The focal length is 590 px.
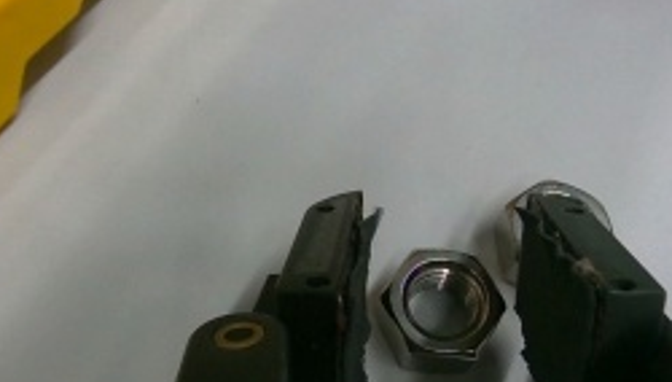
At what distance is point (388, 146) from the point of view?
135mm

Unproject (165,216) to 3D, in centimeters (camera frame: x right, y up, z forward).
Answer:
(-3.5, -0.6, 12.5)

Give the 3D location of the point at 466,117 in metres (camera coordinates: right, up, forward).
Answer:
(0.032, 0.018, 0.140)

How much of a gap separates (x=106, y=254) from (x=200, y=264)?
19 mm

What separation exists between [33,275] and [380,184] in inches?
2.83

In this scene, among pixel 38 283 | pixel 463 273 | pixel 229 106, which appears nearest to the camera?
pixel 463 273

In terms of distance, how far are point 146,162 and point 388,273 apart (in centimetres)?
6.0

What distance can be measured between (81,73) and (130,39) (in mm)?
15

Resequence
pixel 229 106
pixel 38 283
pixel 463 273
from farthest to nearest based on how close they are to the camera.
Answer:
pixel 229 106 > pixel 38 283 > pixel 463 273

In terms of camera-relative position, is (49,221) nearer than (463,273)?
No

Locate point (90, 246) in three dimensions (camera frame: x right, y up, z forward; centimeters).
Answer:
(-4.9, -1.1, 12.2)

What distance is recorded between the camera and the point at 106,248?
12.1cm

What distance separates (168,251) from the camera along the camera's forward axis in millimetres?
121

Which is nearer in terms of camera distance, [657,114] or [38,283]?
[38,283]

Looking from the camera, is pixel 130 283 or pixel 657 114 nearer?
pixel 130 283

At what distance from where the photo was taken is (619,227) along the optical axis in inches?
4.90

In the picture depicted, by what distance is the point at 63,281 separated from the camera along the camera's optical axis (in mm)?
117

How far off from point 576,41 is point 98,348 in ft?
0.45

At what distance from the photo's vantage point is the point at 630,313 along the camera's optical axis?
0.07 meters

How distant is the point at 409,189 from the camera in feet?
0.42

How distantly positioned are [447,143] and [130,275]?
0.07m

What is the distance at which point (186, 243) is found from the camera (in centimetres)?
12.2

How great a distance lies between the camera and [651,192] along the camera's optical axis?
12.9 cm
